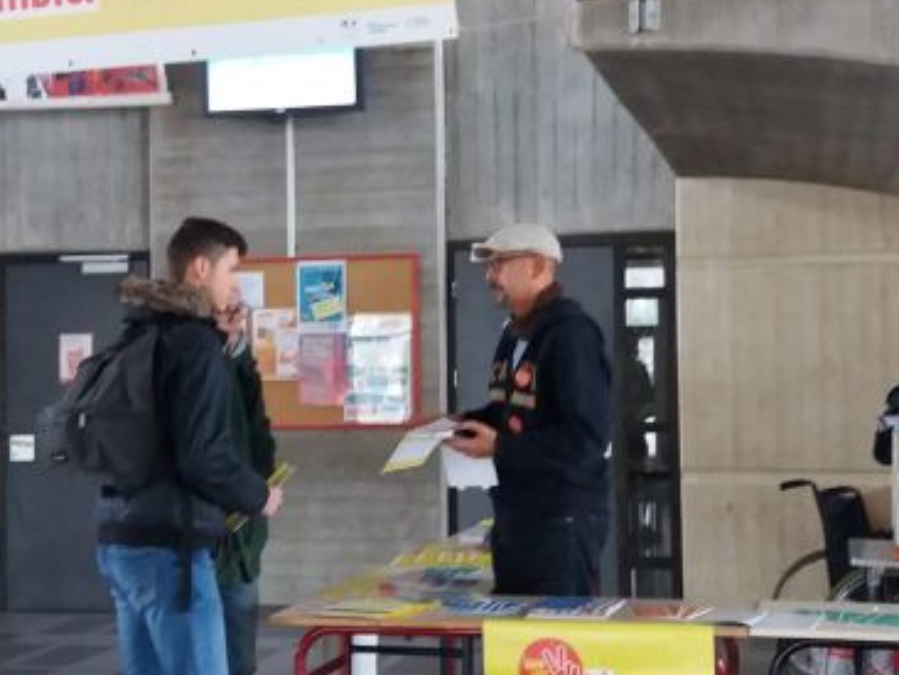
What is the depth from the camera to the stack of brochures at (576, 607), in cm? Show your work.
Edge pixels: (528, 608), (623, 608)
Real size across the line of sight ≈ 26.2 cm
Apparent size = 623 − 528 = 95 px
Focal length ≈ 1490 px
Distance = focal length × real size ÷ apparent size = 1490 × 26.2 ÷ 95 = 410.9 cm
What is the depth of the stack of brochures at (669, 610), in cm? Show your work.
Edge pixels: (627, 610), (711, 610)
Real size across the line of sight ≈ 23.4 cm
Apparent size = 711 − 627 = 84 px
Distance = focal length × real size ÷ apparent size = 1490 × 23.4 ÷ 84 = 415.1 cm
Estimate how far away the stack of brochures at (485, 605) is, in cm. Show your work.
Edge pixels: (443, 603), (525, 609)
Real size across the line of sight ≈ 23.3 cm
Apparent size = √((525 − 443)² + (609 − 603)²) = 82 px
Distance = focal length × real size ÷ apparent size = 1490 × 23.3 ÷ 82 = 423.4 cm
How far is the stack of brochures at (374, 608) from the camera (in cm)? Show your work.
Edge pixels: (312, 609), (435, 608)
Real size across the line of sight ≈ 35.4 cm
Apparent size = √((435 − 312)² + (609 − 608)²) = 123 px
Distance = focal length × real size ÷ apparent size = 1490 × 35.4 ÷ 123 = 428.8 cm
